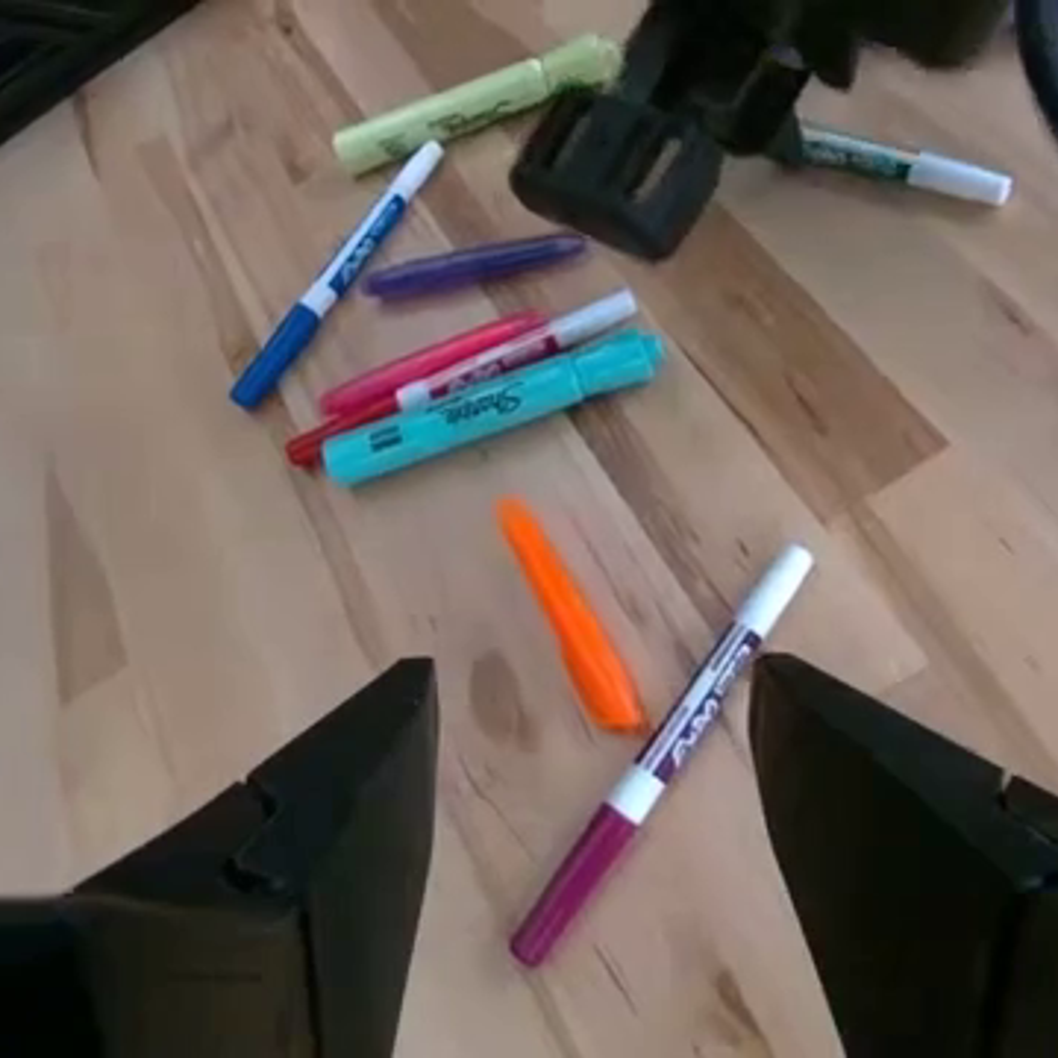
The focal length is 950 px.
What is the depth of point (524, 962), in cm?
25.2
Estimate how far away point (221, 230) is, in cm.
43.4
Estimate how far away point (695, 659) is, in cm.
27.8
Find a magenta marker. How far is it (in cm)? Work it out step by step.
Position in the image: (659, 768)
Edge pixels: (521, 959), (807, 550)
Size in the image = √((807 - 521)² + (959 - 550)²) = 499 px
True size ≈ 13.8 cm
Depth = focal length × true size / size in the image = 950 × 13.8 / 499 = 26.3 cm
